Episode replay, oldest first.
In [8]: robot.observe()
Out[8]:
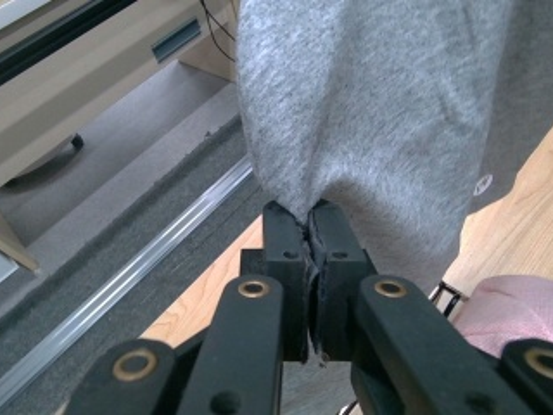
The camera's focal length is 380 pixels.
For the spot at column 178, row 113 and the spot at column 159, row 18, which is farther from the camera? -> The spot at column 178, row 113.
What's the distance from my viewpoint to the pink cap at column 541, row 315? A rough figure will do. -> 7 inches.
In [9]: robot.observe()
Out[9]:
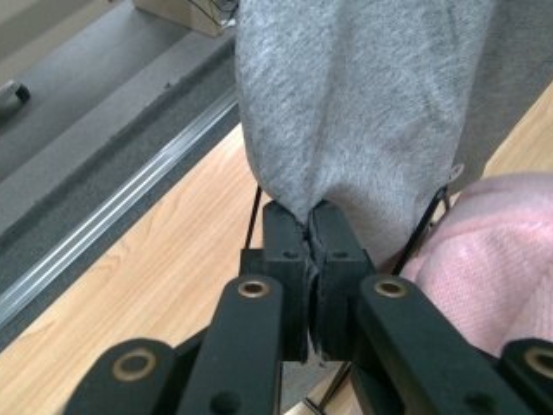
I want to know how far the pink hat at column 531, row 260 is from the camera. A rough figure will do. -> 5 inches.
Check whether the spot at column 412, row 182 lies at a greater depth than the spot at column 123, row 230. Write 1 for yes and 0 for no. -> 0
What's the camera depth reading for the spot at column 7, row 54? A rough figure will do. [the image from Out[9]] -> 40 inches.
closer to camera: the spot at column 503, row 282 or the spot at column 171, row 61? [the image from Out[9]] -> The spot at column 503, row 282.
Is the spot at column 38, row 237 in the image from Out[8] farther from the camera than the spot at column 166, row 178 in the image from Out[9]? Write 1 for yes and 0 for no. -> 1
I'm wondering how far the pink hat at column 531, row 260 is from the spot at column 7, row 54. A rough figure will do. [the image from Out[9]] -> 51 inches.
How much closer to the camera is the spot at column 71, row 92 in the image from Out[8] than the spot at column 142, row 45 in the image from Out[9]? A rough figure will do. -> 18 inches.
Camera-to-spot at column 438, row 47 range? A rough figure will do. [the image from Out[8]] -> 5 inches.
